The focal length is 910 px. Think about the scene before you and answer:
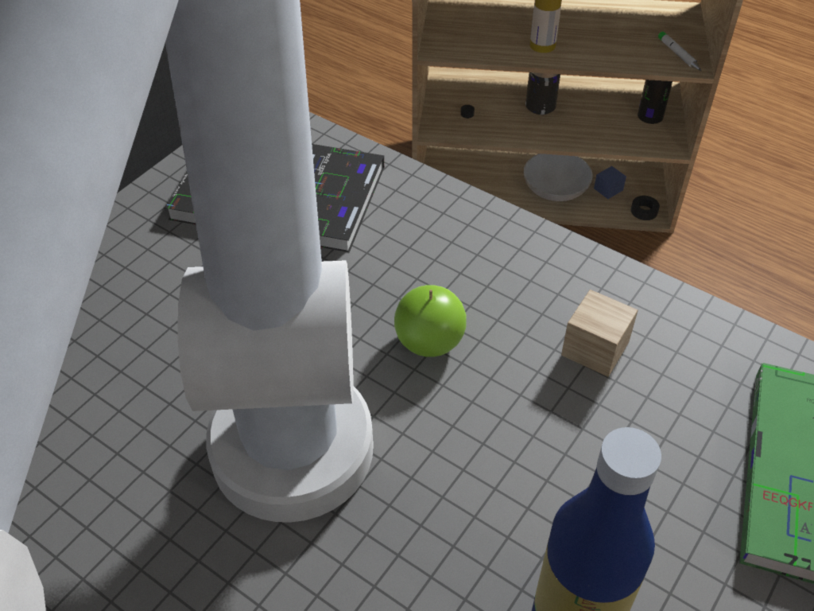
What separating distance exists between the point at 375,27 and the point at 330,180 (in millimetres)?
1605

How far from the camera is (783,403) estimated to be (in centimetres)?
74.2

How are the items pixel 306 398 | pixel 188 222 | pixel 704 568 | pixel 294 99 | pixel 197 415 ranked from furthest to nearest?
pixel 188 222 > pixel 197 415 > pixel 704 568 > pixel 306 398 > pixel 294 99

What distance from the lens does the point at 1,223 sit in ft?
0.972

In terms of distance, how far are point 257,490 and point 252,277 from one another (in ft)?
0.640

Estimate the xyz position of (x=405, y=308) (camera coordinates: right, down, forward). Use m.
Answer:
(-0.002, 0.002, 0.769)

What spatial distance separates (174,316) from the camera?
0.830m

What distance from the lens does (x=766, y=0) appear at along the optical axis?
97.95 inches

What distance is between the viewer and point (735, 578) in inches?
26.13

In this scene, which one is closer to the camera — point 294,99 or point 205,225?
point 294,99

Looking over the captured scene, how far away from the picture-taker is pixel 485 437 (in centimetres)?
74.3

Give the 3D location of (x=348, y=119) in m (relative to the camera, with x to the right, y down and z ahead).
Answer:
(-0.138, -0.437, 2.156)

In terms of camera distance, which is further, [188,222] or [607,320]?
[188,222]

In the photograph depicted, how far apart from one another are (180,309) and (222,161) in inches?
4.48

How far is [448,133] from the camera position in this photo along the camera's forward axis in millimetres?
1814

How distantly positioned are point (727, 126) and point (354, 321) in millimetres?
1587

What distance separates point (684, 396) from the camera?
2.523ft
